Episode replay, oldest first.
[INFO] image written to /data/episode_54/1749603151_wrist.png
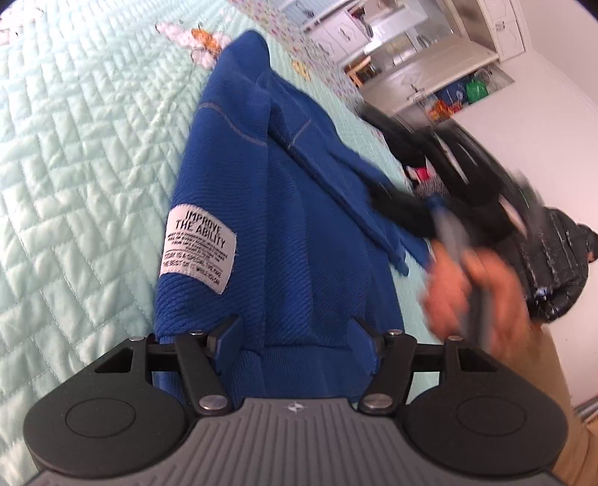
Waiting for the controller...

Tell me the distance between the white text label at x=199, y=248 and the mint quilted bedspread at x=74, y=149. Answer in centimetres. 10.8
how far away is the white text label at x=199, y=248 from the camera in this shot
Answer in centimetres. 15.9
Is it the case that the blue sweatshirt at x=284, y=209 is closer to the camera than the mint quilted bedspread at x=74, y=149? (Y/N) N
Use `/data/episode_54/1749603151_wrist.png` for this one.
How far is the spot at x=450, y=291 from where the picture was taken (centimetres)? 17.9
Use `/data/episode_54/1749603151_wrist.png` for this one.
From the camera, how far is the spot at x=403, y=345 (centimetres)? 8.9
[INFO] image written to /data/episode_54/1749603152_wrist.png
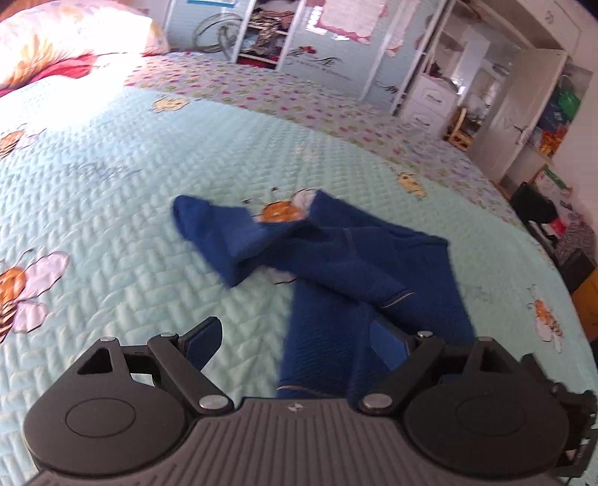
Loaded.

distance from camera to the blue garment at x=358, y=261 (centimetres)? 27.4
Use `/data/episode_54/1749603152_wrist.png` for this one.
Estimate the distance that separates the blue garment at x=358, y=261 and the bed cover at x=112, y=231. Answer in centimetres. 25.7
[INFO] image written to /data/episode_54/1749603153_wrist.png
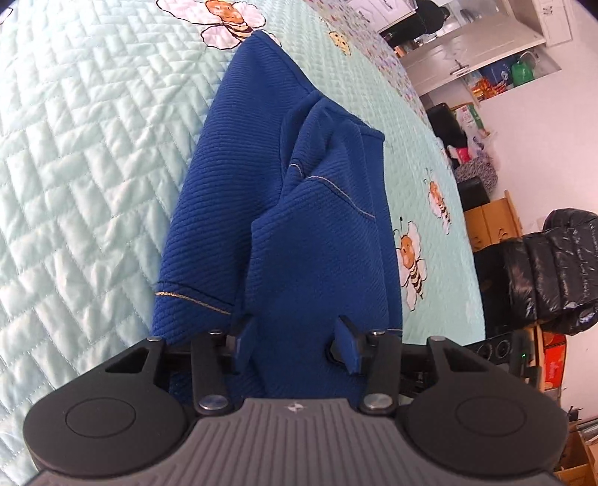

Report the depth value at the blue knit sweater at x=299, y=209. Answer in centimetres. 17.3
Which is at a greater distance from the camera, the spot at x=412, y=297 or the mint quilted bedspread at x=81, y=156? spot at x=412, y=297
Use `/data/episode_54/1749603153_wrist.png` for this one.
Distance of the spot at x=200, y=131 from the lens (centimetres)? 17.1
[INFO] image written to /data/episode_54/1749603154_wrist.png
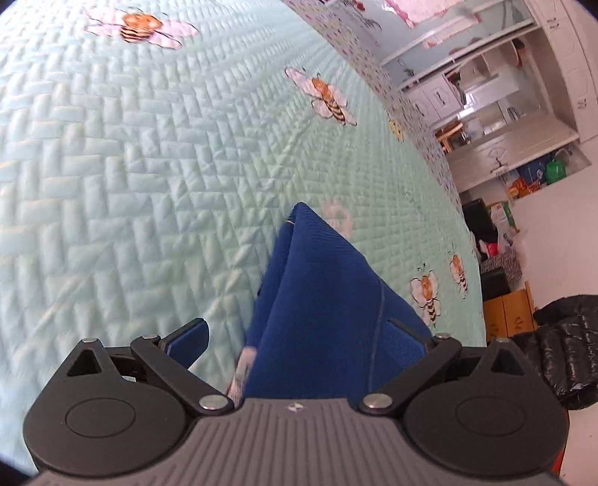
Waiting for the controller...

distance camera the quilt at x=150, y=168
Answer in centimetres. 16.6
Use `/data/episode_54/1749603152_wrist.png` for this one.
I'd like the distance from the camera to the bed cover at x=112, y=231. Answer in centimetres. 24.4
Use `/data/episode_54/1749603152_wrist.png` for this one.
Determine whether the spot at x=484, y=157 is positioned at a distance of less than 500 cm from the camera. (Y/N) Y
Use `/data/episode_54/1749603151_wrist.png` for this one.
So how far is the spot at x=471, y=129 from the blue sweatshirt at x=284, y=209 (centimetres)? 250.1
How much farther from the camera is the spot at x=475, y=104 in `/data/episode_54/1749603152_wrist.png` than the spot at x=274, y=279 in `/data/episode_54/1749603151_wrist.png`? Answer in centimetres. 333.8
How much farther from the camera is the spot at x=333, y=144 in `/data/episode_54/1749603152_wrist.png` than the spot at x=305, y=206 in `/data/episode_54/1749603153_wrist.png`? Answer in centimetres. 41.4
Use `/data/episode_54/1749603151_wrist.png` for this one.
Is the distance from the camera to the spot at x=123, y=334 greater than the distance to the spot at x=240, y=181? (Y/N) N
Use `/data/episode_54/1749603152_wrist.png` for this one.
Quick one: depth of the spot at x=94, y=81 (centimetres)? 55.9
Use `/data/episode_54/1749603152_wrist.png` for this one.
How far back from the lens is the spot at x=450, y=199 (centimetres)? 62.0
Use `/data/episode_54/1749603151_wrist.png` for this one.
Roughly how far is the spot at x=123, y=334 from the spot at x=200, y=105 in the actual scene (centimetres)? 20.5
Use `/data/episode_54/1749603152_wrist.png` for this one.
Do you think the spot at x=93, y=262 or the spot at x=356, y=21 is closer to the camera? spot at x=93, y=262
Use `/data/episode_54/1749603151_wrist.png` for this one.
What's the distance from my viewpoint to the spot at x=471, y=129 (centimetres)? 189.9
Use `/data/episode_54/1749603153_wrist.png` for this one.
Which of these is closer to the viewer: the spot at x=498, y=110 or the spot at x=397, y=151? spot at x=397, y=151
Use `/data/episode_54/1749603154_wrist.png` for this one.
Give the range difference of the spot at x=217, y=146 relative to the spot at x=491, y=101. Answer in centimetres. -303.5
